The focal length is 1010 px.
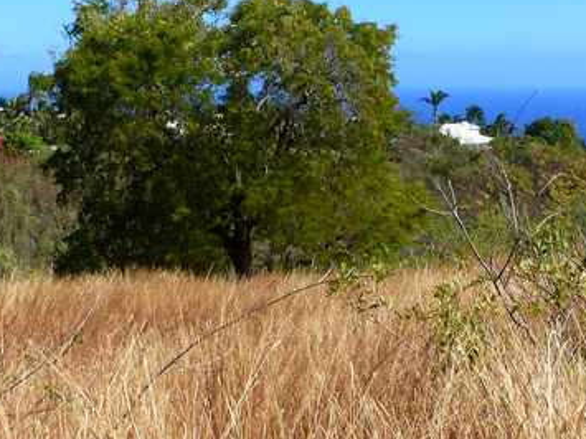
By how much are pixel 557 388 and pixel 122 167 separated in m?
14.7

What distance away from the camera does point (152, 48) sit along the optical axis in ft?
52.7

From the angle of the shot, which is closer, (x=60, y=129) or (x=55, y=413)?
(x=55, y=413)

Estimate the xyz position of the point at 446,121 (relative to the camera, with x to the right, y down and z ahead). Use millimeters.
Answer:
(5669, -3630, 37056)

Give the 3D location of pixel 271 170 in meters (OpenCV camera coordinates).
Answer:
(-0.31, -0.75, 15.76)

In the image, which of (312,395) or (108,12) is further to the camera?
(108,12)

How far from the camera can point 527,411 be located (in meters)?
2.00

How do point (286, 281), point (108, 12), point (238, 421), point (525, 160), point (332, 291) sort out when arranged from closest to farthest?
point (238, 421)
point (332, 291)
point (286, 281)
point (108, 12)
point (525, 160)

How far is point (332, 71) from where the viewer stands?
15.8 m

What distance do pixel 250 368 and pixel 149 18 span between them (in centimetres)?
1553

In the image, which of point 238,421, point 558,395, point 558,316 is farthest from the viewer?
point 558,316

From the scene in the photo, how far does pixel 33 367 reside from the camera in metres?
3.16

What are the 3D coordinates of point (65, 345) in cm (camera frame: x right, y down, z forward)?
(-66, 37, 306)

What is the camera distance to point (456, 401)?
2308 millimetres

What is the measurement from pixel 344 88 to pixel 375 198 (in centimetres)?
184

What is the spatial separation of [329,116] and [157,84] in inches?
107

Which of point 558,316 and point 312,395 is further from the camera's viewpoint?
point 558,316

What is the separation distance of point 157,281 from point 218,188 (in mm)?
8011

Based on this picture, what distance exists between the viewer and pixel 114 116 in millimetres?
16005

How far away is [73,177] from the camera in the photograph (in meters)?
16.8

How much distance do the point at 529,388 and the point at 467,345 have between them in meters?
1.01

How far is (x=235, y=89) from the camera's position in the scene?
16168 millimetres

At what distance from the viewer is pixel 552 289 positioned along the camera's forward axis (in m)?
3.43
